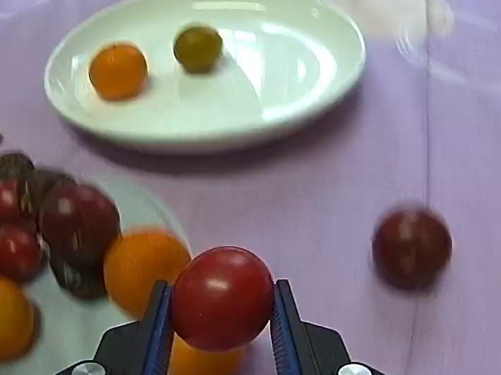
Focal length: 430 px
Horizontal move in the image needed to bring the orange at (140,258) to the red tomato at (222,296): right.
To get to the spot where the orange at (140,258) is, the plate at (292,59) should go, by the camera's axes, 9.4 centimeters to the left, 13.7 centimeters down and 16.3 centimeters back.
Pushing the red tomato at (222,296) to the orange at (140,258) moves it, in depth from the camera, farther
